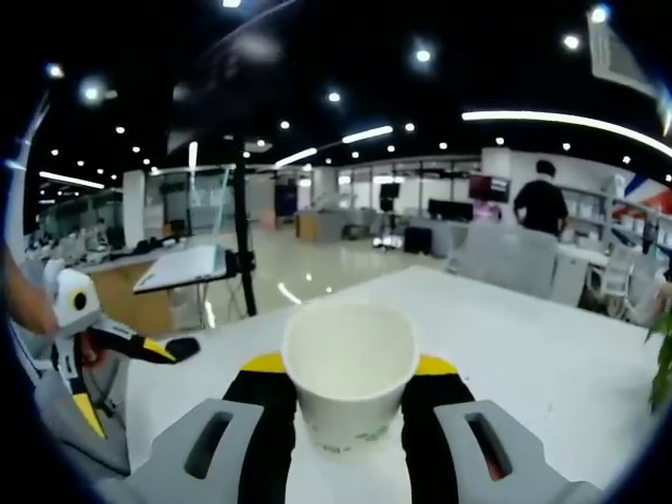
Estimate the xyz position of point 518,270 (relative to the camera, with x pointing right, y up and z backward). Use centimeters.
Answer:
(73.0, -6.2, -74.5)

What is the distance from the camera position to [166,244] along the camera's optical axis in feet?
4.676

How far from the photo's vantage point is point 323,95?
2.909 meters

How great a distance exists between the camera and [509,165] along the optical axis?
3605mm

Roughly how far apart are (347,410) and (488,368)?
0.448 m

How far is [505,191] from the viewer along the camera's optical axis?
89.48 inches

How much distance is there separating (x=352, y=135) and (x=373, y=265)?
2.839m

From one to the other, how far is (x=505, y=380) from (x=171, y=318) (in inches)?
82.46

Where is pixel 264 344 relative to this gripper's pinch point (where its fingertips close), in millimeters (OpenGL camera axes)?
(-200, -148, -328)

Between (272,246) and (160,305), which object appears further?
(272,246)

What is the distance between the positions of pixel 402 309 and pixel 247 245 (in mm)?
522

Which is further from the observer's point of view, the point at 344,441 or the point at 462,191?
the point at 462,191

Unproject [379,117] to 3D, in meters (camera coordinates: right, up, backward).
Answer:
(0.642, 2.733, -3.750)

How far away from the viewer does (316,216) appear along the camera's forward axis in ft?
18.227

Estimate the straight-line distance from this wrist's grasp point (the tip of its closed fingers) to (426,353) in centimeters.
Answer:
38.3

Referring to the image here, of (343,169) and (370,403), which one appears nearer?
(370,403)

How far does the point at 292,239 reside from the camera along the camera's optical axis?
230.08 inches

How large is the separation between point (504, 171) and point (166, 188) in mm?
8780

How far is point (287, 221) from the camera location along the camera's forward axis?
6116 millimetres

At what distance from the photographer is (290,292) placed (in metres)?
2.833

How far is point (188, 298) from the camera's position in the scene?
175.2 centimetres

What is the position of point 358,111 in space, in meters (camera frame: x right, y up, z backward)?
(0.219, 2.711, -3.567)

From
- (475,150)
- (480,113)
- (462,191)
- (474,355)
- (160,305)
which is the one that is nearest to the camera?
(474,355)

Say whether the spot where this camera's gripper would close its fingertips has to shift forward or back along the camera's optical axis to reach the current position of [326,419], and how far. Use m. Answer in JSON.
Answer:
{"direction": "back", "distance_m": 0.053}

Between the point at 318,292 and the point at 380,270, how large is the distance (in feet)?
4.212

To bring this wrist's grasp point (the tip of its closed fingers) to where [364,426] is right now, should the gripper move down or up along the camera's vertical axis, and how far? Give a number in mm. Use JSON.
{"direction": "down", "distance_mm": 19}

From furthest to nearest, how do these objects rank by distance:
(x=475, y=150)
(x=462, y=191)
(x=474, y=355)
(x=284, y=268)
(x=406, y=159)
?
(x=406, y=159) > (x=462, y=191) > (x=475, y=150) > (x=284, y=268) > (x=474, y=355)
